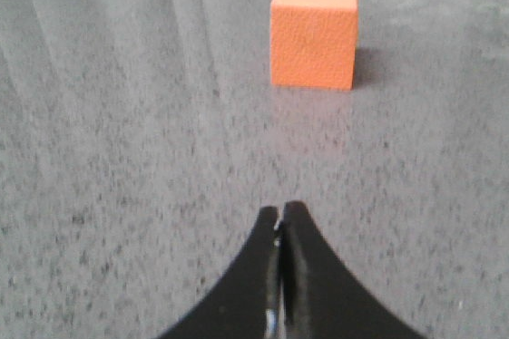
Operator: For a straight-on approach to the orange cube, what lateral and vertical repositioning does the gripper need first? Report lengths in mm. A rough figure will do.
Robot: Right by 18 mm, up by 17 mm
Operator: Along the tool's pointing axis, how far past the tip is the orange cube?
A) 2062 mm
B) 447 mm
C) 208 mm
D) 960 mm
Robot: C
